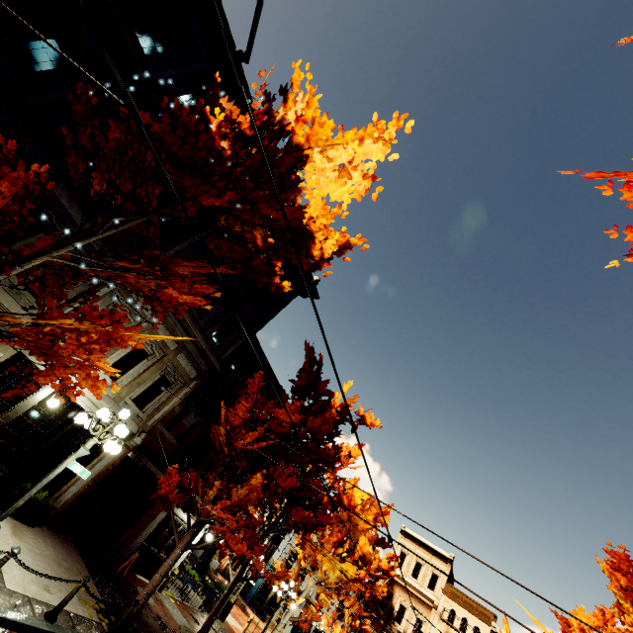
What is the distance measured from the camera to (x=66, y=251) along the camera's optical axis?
6551mm

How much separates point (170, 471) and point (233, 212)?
8.94m

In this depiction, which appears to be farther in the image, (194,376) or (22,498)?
(194,376)

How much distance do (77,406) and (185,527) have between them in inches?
342

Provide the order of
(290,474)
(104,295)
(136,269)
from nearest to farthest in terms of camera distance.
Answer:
(136,269) → (104,295) → (290,474)

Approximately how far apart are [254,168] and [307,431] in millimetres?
9336

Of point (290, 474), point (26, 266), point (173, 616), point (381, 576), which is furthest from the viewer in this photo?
point (381, 576)

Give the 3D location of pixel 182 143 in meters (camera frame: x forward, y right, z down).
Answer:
(6.28, -2.66, -3.42)

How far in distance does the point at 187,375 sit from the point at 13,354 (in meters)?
5.41

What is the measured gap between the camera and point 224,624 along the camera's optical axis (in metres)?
18.2

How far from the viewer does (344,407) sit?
483 inches

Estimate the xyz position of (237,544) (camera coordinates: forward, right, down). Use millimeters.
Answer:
(9469, -2352, 6820)

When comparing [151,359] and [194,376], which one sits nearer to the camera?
[151,359]

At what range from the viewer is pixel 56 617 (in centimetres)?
688

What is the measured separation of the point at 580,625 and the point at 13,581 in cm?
2119

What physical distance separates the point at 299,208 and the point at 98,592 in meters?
12.5

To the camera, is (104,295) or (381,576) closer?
(104,295)

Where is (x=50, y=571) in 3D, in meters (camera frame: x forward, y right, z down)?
(8.40, -7.05, 6.76)

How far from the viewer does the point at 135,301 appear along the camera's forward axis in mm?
10852

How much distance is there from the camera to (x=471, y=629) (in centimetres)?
2688

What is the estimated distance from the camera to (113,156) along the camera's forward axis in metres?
7.80

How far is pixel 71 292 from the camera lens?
984 cm

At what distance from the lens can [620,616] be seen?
1072 cm
